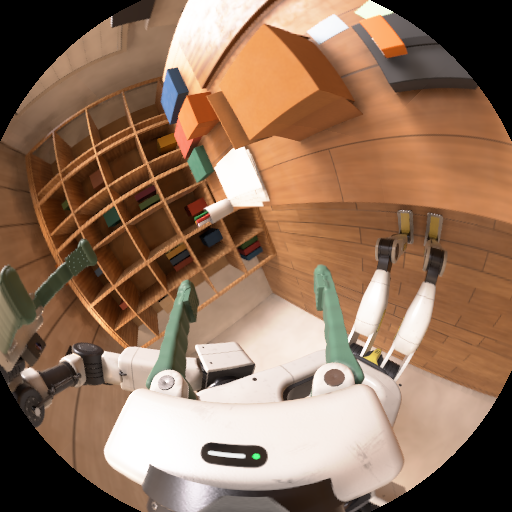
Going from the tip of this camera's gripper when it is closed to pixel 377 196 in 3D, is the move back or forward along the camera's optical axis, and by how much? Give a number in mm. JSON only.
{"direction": "forward", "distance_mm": 95}

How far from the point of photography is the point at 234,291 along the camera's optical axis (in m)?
2.88

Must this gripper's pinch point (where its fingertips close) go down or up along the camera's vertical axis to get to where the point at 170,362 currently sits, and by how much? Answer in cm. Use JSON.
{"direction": "down", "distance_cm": 2.7}

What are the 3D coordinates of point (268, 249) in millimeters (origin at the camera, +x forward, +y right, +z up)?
(2337, 173, 90)

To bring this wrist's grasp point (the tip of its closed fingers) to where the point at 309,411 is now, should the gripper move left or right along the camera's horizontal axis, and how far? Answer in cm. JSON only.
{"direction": "right", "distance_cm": 1.9}

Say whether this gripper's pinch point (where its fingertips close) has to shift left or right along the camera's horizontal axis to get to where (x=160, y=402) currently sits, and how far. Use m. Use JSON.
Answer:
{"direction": "left", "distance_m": 0.033}

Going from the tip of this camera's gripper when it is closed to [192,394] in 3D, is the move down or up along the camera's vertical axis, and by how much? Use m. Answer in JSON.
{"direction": "down", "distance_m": 0.039}

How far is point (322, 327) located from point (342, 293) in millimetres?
864

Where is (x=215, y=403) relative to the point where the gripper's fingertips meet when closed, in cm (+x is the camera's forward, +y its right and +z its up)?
(-13.1, -1.2, -2.0)

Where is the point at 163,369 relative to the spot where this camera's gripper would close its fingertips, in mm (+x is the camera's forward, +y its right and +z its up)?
(-107, -47, -29)

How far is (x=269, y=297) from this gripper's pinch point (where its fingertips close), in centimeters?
321.1

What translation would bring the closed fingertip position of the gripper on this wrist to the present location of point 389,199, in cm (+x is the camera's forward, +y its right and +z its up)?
(7.5, 26.8, 14.5)

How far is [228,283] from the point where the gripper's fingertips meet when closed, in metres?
2.68

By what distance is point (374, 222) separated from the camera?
0.95m

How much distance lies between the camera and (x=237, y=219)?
256.5 cm

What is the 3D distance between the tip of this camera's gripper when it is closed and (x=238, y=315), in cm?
306.0

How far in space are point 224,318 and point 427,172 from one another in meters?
3.12

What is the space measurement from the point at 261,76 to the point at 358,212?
1.13 meters

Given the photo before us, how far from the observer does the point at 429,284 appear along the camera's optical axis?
34.0cm

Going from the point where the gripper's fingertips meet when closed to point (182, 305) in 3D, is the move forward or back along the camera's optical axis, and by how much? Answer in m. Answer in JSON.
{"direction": "back", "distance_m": 0.041}
